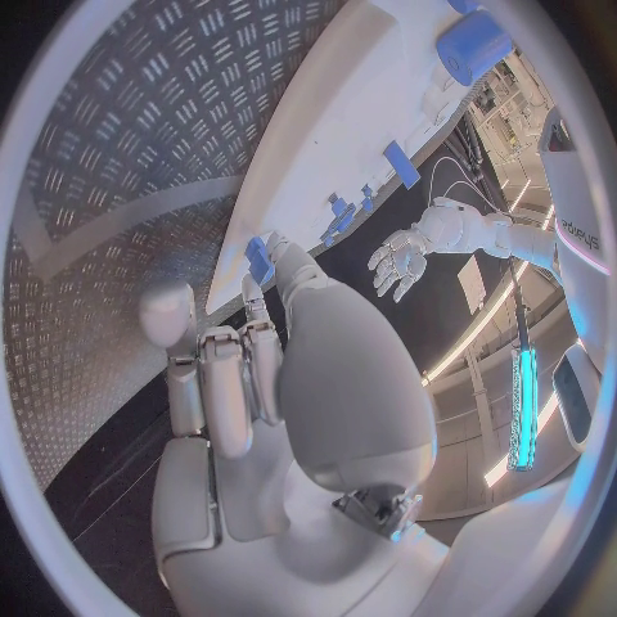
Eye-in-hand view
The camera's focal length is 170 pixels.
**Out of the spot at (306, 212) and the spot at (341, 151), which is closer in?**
spot at (341, 151)

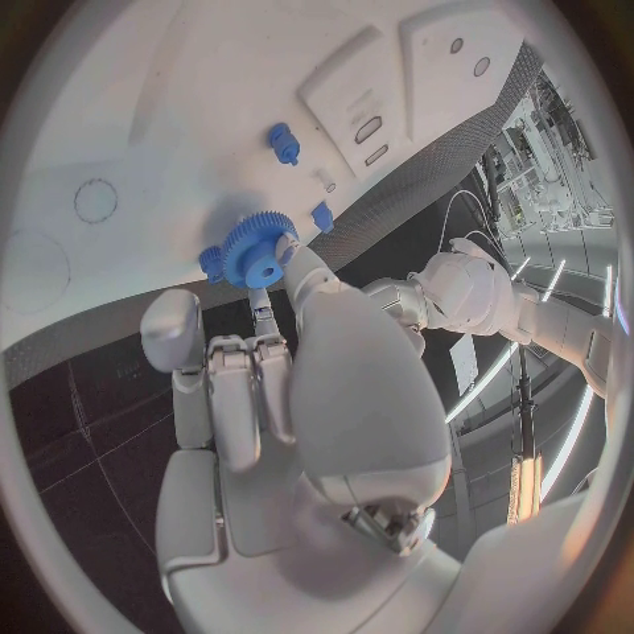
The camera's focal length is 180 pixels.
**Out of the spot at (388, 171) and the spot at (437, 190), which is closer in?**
spot at (388, 171)

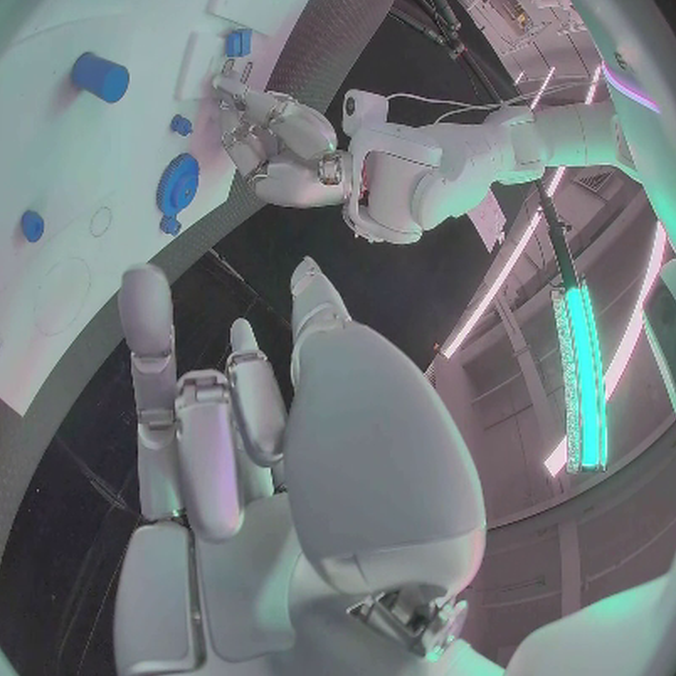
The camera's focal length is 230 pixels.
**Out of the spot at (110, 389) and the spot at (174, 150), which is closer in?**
spot at (174, 150)

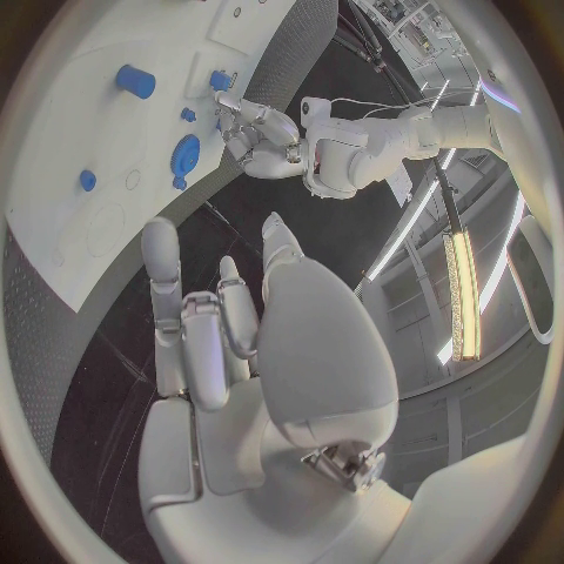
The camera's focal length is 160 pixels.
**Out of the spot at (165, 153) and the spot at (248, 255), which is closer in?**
spot at (165, 153)

